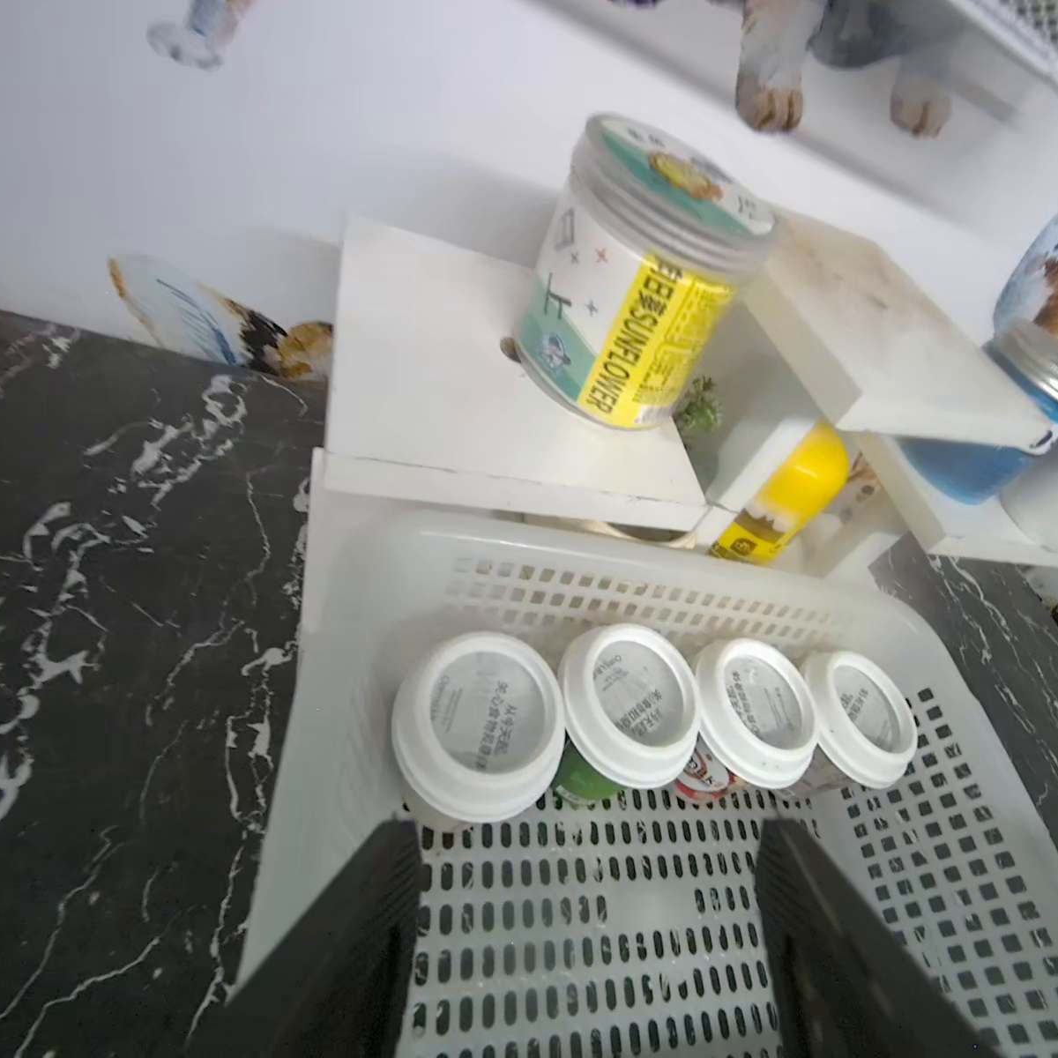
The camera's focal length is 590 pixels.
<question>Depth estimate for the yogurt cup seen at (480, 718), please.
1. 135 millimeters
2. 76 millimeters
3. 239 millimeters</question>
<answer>3</answer>
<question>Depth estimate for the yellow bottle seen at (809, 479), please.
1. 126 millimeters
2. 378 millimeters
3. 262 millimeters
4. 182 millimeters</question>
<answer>2</answer>
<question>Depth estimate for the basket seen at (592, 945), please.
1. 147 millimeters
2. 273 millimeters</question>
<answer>2</answer>
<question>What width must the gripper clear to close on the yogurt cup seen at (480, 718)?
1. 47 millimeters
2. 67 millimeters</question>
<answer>2</answer>
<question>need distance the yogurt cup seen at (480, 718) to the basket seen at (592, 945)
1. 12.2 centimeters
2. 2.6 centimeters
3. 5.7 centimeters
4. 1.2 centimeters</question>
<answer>1</answer>
